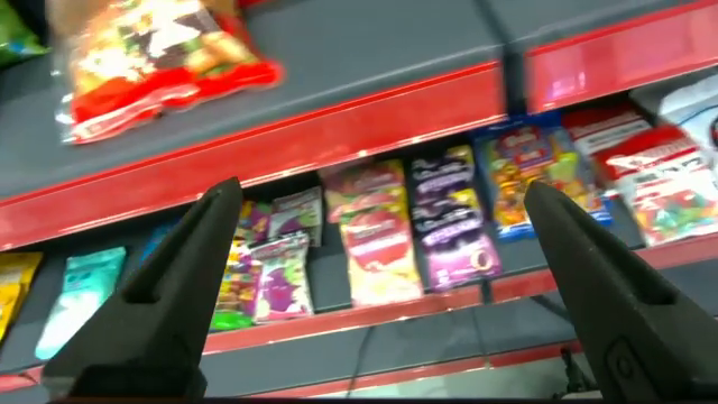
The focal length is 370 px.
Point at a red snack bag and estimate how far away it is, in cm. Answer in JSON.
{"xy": [654, 166], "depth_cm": 55.0}
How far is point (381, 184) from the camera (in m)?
0.67
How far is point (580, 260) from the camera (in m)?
0.10
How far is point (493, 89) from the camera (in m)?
0.23
